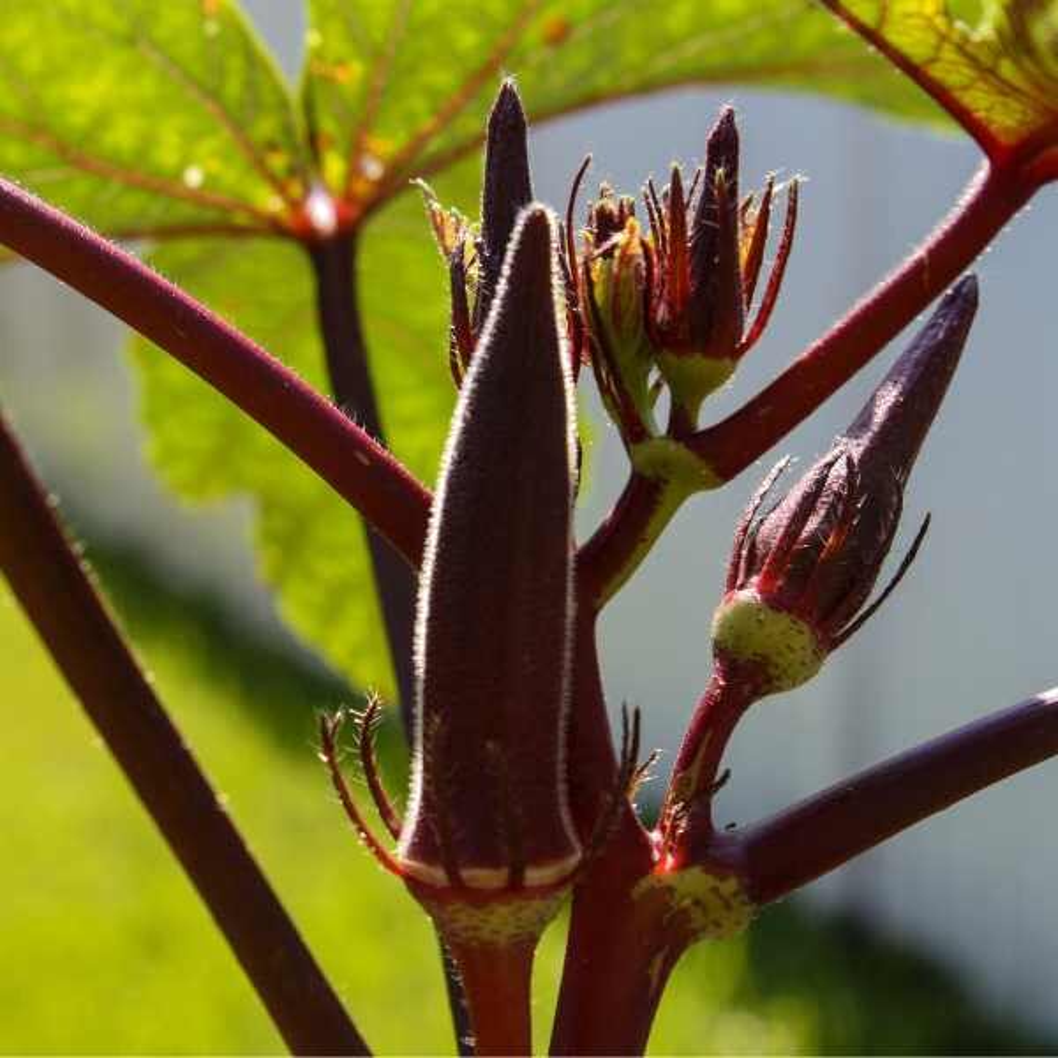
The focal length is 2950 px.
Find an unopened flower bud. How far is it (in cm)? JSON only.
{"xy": [836, 521], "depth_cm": 29.9}
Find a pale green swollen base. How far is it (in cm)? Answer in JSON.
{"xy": [494, 919], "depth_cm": 28.4}
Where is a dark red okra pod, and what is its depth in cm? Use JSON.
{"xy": [499, 609], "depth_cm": 28.4}
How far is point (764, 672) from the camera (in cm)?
29.7
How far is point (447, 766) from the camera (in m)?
0.281
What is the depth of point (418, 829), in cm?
28.6
